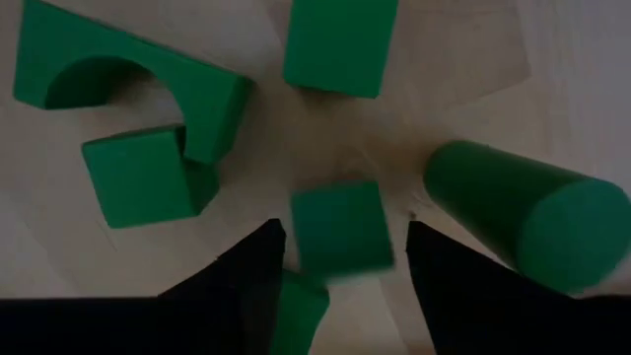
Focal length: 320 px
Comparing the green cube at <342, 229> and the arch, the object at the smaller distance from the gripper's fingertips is the green cube.
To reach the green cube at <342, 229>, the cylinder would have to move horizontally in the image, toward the left.
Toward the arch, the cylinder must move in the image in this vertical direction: up.
